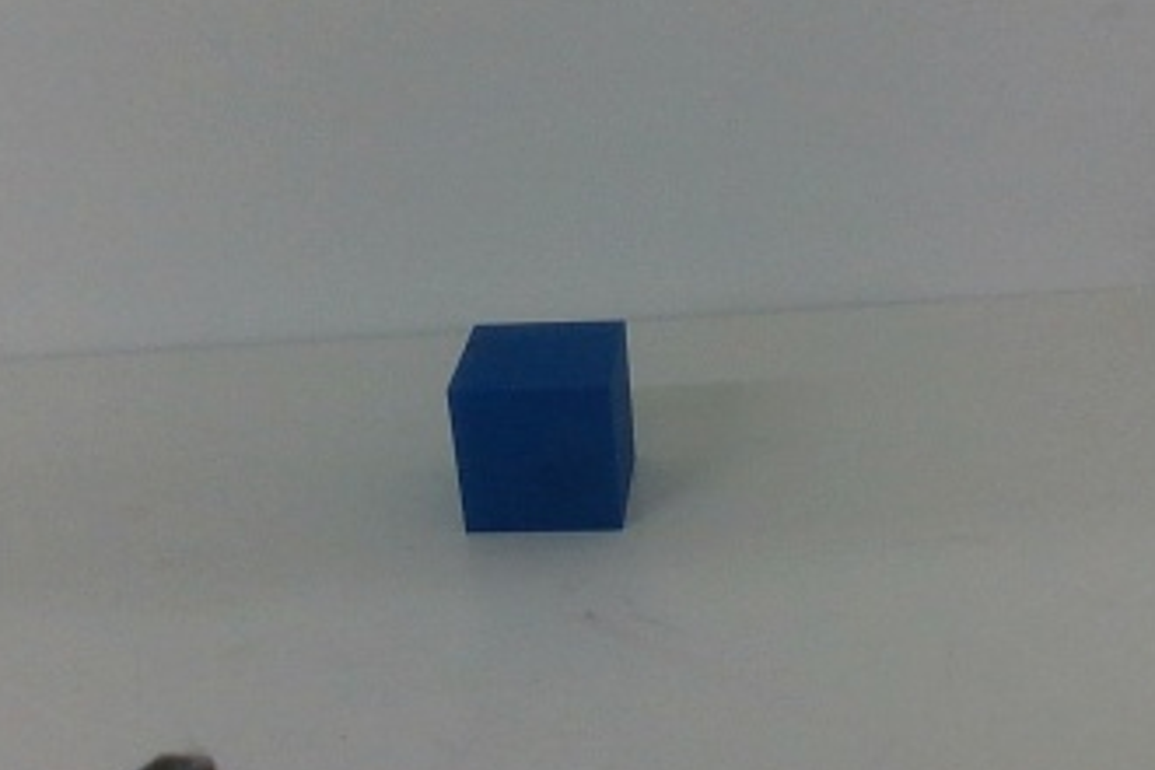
The scene depth at the blue cube is 471 millimeters.
For the blue cube, the width is 54 millimeters.
